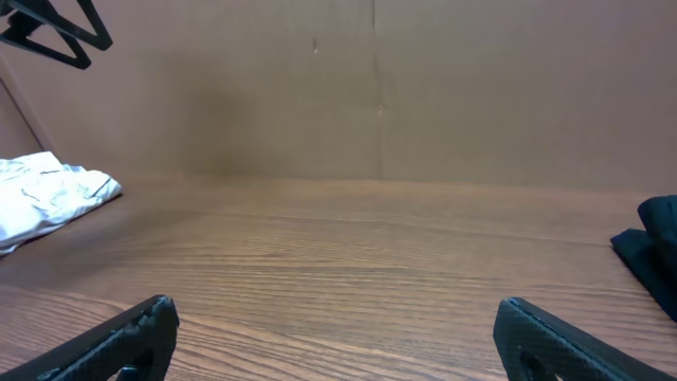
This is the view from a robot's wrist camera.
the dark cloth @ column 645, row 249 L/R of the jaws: Right.
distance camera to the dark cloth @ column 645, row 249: 36.6 cm.
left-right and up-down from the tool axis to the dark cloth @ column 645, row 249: Right: 33.2 cm / down: 14.0 cm.
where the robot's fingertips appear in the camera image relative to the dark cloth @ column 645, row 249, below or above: Below.
